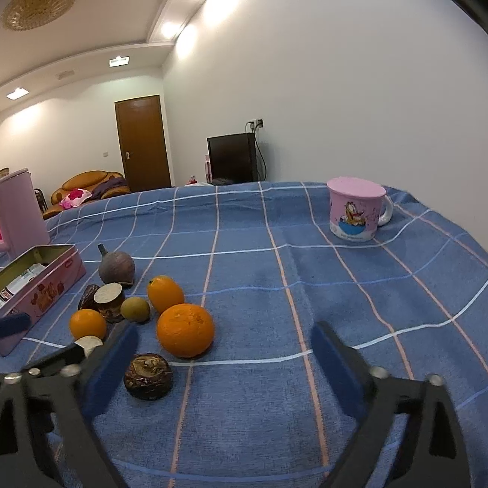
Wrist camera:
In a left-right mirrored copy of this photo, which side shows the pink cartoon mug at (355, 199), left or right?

left

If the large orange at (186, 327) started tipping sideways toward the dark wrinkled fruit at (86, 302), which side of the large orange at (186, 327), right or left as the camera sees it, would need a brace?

left

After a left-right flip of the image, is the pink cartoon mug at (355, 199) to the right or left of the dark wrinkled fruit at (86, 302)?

left

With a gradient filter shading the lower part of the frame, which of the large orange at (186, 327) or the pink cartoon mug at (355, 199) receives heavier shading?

the large orange

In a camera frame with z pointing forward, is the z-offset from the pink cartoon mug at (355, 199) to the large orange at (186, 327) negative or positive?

negative

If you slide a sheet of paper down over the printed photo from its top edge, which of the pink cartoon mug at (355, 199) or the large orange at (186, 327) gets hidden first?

the pink cartoon mug

